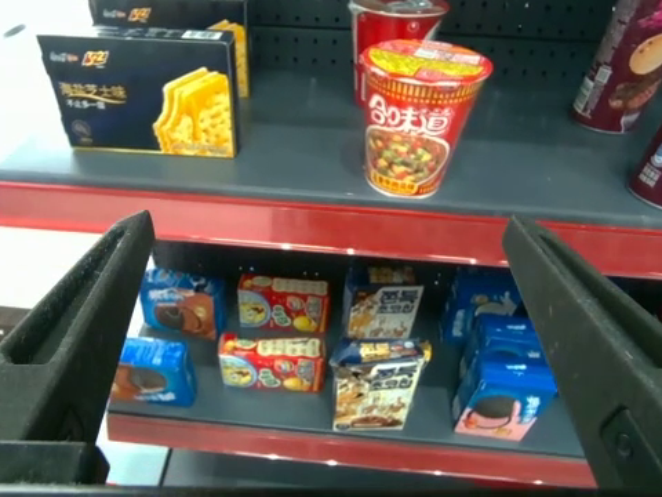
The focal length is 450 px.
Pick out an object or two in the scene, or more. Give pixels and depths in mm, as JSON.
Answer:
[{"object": "cup noodle", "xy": [419, 113], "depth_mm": 320}]

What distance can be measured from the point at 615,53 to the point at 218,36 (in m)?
0.38

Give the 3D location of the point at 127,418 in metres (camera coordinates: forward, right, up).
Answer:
(0.601, -0.282, -0.237)

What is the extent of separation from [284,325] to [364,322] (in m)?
0.13

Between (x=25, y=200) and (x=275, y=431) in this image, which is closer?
(x=25, y=200)

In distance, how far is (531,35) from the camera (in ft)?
1.88

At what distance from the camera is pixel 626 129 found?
50.4 centimetres

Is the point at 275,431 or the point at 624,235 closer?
the point at 624,235

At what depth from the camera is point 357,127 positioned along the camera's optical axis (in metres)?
0.47

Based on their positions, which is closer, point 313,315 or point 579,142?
point 579,142

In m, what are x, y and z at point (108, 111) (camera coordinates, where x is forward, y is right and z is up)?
(0.377, -0.193, 0.119)

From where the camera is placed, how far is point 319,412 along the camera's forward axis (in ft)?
2.08

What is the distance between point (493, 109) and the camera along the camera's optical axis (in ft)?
1.71

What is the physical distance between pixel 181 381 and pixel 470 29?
579 mm

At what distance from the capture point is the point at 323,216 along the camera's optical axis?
0.37 m

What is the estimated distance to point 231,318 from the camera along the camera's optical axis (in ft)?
2.39

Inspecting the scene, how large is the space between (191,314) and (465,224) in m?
0.47

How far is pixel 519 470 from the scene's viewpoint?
639 mm
